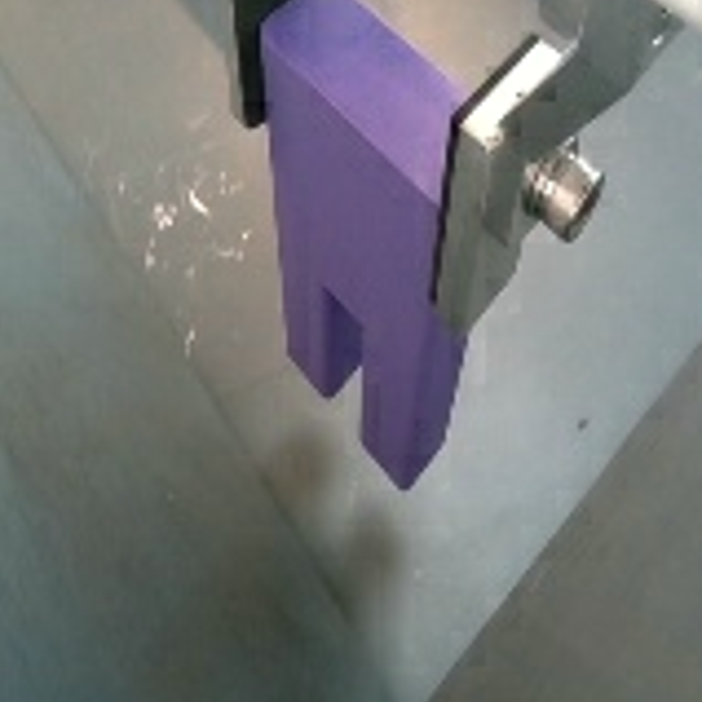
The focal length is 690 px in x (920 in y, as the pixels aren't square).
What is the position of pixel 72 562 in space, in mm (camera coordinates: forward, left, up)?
(167, 68, -39)

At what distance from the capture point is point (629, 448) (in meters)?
0.255

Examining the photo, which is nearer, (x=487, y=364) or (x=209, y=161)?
(x=487, y=364)

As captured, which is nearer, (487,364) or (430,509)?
(430,509)

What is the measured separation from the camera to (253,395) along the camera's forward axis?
263 mm

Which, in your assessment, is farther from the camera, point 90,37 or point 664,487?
point 90,37

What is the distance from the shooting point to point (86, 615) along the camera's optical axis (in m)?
0.160

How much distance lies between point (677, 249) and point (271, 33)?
0.226 metres

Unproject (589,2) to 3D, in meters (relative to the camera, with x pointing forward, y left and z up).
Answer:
(0.090, -0.032, 0.035)

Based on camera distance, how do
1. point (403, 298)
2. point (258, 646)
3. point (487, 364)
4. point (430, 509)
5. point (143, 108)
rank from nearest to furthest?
point (403, 298) → point (258, 646) → point (430, 509) → point (487, 364) → point (143, 108)

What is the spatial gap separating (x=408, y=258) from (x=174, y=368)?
132 millimetres

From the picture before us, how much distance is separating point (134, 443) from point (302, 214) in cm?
8.3

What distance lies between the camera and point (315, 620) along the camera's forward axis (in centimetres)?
21.3

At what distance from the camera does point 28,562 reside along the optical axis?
15.9cm

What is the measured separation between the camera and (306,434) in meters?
0.258

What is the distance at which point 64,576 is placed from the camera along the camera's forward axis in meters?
0.163

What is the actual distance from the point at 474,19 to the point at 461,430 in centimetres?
17.8

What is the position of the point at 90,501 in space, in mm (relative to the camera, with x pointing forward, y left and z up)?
(182, 69, -30)

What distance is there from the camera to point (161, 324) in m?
0.257

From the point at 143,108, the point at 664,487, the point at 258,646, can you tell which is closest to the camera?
the point at 258,646

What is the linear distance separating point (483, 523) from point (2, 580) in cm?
15.8

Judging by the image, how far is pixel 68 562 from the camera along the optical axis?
16.6 centimetres

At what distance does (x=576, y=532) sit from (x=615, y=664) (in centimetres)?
5.0
